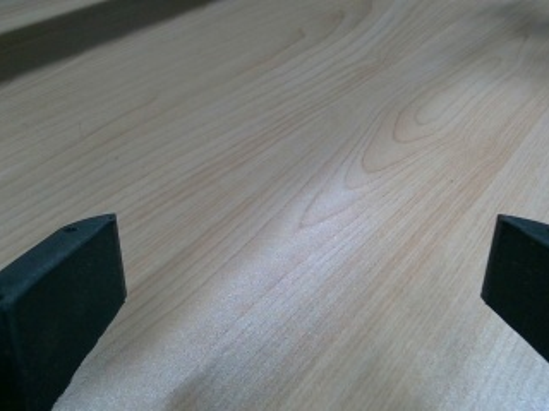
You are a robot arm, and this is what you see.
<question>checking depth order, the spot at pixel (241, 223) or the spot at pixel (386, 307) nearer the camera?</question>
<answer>the spot at pixel (386, 307)</answer>
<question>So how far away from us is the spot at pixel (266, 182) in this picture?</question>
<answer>143mm</answer>
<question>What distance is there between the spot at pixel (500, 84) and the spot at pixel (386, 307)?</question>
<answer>147mm</answer>
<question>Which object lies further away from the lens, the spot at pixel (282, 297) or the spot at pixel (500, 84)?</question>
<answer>the spot at pixel (500, 84)</answer>
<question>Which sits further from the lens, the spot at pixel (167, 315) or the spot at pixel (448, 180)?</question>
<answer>the spot at pixel (448, 180)</answer>
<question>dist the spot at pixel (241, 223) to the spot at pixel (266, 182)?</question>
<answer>22mm</answer>
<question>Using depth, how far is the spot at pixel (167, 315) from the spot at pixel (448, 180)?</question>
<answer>112mm</answer>
